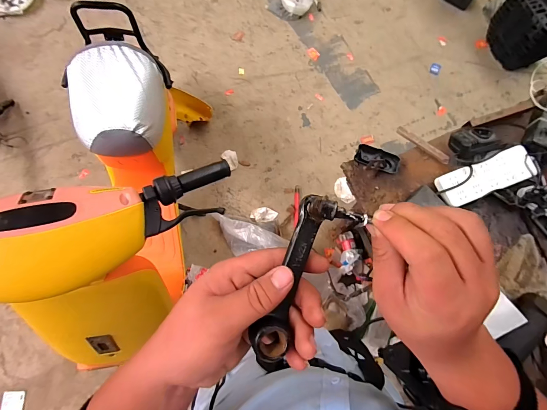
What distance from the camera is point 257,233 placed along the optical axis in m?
1.345

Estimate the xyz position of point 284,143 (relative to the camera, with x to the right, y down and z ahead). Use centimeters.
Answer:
(6.0, -33.4, 162.1)

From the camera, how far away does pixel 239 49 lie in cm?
181.2

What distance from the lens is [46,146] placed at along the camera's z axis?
62.34 inches

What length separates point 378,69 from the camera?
1.782m

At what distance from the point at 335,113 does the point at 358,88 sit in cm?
22.7

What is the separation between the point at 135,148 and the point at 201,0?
60.81 inches

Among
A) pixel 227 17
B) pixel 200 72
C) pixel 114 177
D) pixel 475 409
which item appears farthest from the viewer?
pixel 227 17

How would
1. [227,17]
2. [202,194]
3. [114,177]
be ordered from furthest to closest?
[227,17]
[202,194]
[114,177]

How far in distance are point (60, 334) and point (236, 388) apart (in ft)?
1.525

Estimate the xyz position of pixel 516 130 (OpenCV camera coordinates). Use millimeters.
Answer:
(658, -201, 806)

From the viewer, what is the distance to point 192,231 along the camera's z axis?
1510 mm

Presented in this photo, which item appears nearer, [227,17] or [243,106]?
[243,106]

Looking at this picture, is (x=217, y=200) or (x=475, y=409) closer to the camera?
(x=475, y=409)

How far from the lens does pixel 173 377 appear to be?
208 mm

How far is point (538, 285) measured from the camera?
655 millimetres

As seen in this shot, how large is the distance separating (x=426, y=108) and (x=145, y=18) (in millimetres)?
1826

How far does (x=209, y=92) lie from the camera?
172.3 cm

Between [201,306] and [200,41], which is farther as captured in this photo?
[200,41]

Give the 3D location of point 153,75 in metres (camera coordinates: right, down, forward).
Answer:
(-0.394, -0.426, 0.978)

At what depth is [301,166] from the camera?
1.594 m

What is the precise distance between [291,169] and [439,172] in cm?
87.5

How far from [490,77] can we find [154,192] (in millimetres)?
2087
